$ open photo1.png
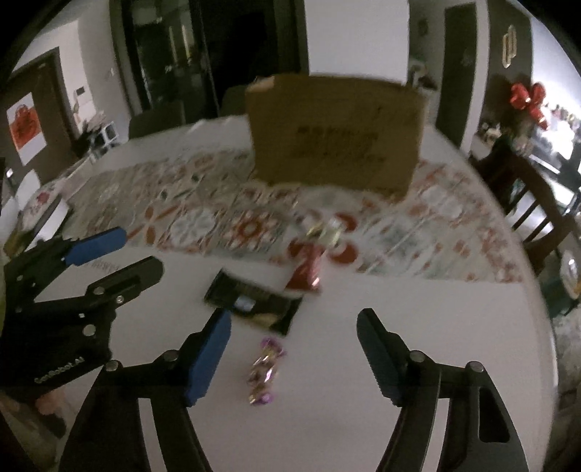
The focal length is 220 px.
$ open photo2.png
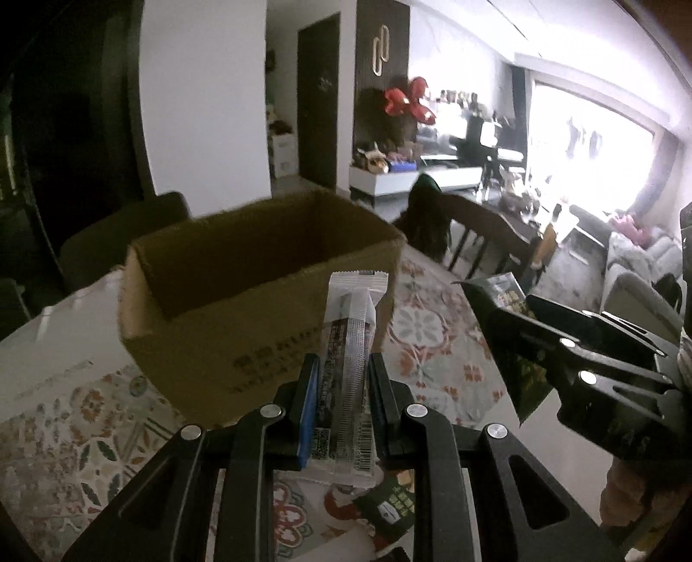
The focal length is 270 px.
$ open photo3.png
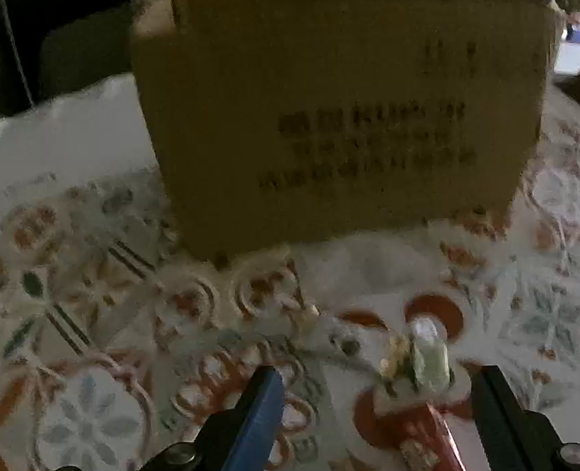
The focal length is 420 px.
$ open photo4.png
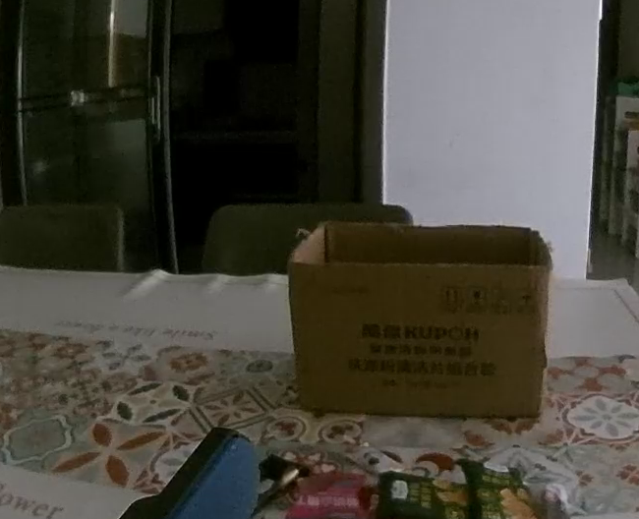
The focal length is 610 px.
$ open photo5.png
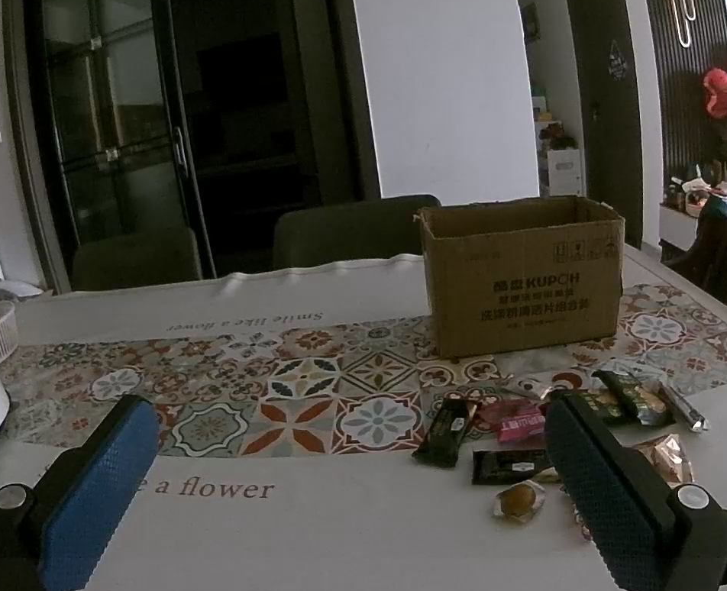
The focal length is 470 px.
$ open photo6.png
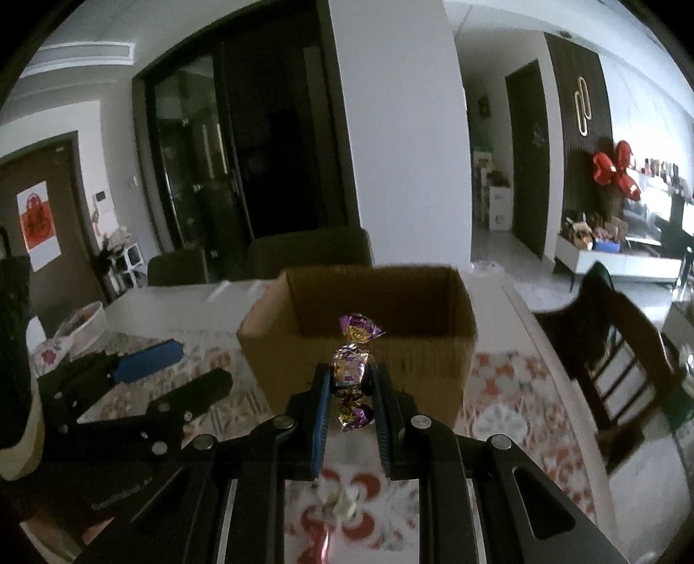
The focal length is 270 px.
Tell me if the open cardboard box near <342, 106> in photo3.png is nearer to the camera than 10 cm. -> no
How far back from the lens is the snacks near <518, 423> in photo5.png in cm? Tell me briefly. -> I'd estimate 38.2 cm.
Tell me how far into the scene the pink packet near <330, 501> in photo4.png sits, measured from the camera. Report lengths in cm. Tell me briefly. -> Roughly 40.2 cm from the viewpoint.
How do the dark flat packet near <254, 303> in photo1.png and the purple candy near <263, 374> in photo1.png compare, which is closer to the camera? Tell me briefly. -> That's the purple candy.
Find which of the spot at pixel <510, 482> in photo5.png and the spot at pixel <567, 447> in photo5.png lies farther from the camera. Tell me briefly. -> It would be the spot at pixel <510, 482> in photo5.png.
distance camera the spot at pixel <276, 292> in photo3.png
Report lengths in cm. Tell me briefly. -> The spot at pixel <276, 292> in photo3.png sits about 24.3 cm away.
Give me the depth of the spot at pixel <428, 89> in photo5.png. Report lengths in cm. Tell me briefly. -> Roughly 150.9 cm from the viewpoint.
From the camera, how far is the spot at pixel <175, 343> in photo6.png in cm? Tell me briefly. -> Maybe 16.1 cm.
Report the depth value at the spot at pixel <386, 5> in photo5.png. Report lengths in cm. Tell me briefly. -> That's 139.4 cm.
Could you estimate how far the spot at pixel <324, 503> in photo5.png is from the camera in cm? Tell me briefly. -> The depth is 35.7 cm.
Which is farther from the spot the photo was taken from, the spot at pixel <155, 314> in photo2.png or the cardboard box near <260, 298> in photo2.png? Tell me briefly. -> The spot at pixel <155, 314> in photo2.png, by depth.
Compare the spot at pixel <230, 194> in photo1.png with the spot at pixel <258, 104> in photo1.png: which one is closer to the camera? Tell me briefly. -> The spot at pixel <258, 104> in photo1.png, I think.
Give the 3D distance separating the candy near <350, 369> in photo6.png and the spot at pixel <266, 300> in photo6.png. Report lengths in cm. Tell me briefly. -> Around 22.5 cm.
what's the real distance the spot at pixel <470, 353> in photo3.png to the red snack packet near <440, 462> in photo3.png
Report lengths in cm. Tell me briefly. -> The distance is about 7.2 cm.
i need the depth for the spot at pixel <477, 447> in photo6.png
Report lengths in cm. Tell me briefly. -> 6.8 cm.
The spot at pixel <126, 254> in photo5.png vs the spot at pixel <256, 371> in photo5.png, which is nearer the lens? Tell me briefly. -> Going with the spot at pixel <256, 371> in photo5.png.
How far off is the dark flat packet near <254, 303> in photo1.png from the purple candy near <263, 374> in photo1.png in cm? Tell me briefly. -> Close to 6.5 cm.
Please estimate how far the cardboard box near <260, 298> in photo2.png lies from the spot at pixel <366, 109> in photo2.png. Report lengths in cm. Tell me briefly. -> The distance is about 257.0 cm.
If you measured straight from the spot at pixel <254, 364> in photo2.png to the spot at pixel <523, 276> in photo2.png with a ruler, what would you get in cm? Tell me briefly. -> Close to 52.3 cm.
